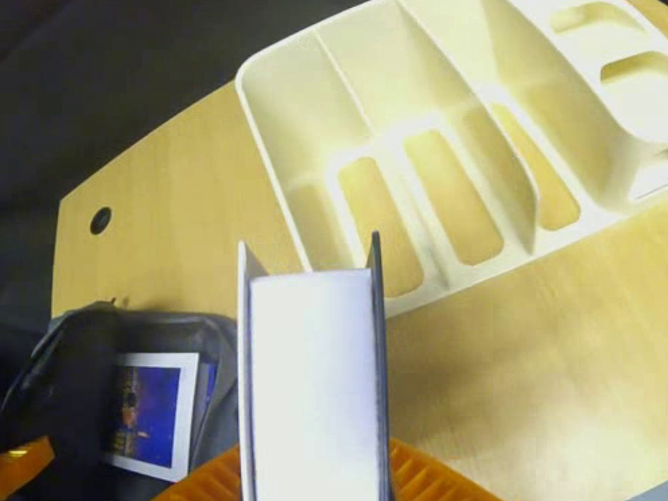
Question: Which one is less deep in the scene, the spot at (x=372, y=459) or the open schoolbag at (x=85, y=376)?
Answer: Pretty sure it's the spot at (x=372, y=459).

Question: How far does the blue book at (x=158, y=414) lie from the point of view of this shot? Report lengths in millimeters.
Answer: I'd say 420 millimeters.

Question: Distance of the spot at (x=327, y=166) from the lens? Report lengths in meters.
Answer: It's about 0.478 meters away.

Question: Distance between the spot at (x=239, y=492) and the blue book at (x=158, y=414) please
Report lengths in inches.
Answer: roughly 14.9 inches

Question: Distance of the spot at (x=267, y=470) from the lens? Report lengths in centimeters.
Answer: 10.2 centimeters from the camera.

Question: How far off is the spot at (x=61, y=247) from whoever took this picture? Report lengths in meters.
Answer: Looks like 0.709 meters.

